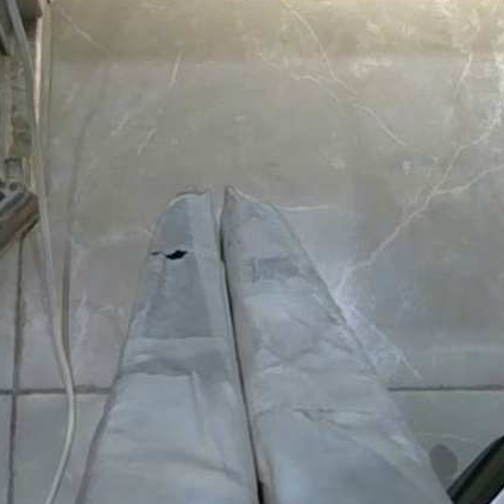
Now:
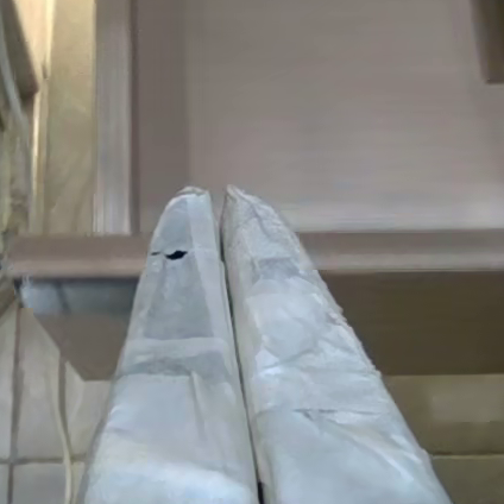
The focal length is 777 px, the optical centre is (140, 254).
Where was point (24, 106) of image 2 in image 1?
[27, 31]
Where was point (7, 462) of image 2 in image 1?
[10, 393]
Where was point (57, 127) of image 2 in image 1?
[60, 54]
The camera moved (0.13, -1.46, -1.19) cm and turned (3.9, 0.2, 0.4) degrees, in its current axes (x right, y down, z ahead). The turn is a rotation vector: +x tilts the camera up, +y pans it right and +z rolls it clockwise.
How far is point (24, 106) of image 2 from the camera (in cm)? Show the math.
Match in image 1: (27, 31)
Lens distortion: small
Without the rotation = (27, 31) rotated by (-3.9, -0.2, -0.4) degrees = (25, 88)
Parallax in y = 88 - 106 = -18 px
Pixels from centre = 88 - 254 = -166 px
Depth = (focal length * move down - pixels from centre * move ahead) / parallax = (777 * (-1.46) - (-166) * (-1.19)) / (-18) = (-1134.42 - 197.54) / (-18) = -1331.96 / (-18) = 74.0 cm
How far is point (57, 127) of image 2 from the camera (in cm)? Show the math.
Match in image 1: (60, 54)
Lens distortion: small
Without the rotation = (60, 54) rotated by (-3.9, -0.2, -0.4) degrees = (57, 110)
Parallax in y = 110 - 127 = -17 px
Pixels from centre = 110 - 254 = -144 px
Depth = (focal length * move down - pixels from centre * move ahead) / parallax = (777 * (-1.46) - (-144) * (-1.19)) / (-17) = (-1134.42 - 171.36) / (-17) = -1305.78 / (-17) = 76.8 cm
